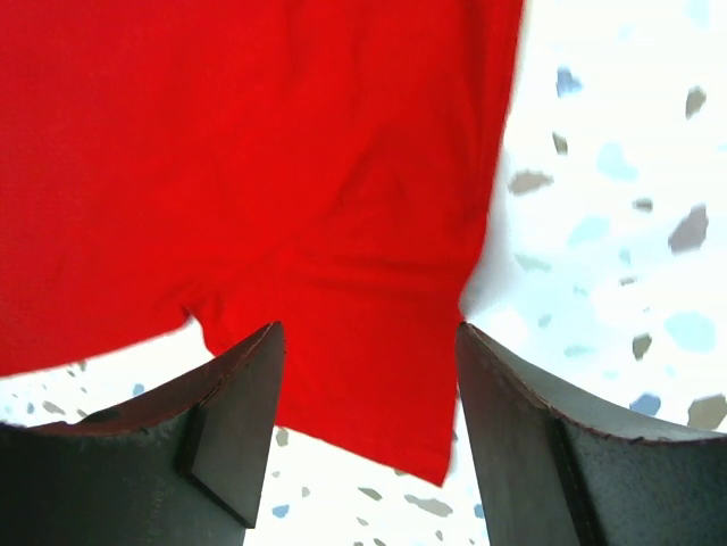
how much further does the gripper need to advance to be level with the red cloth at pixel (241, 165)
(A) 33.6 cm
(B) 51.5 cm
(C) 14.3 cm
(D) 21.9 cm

C

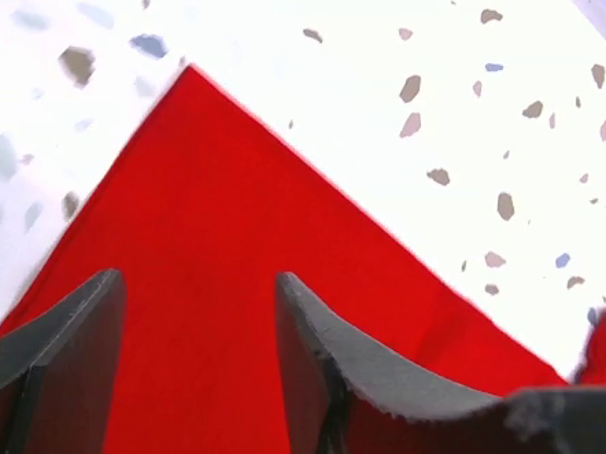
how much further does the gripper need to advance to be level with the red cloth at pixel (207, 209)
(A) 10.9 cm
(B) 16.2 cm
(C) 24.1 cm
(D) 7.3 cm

A

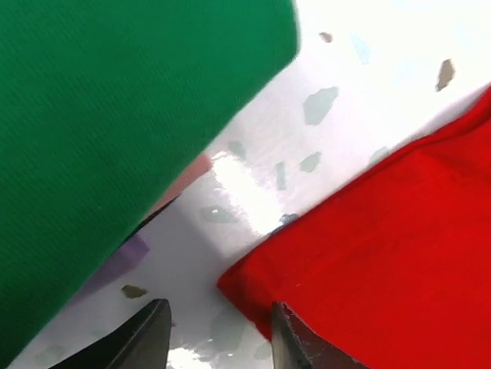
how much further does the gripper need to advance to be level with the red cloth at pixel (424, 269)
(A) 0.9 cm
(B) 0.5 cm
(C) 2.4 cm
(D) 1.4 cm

C

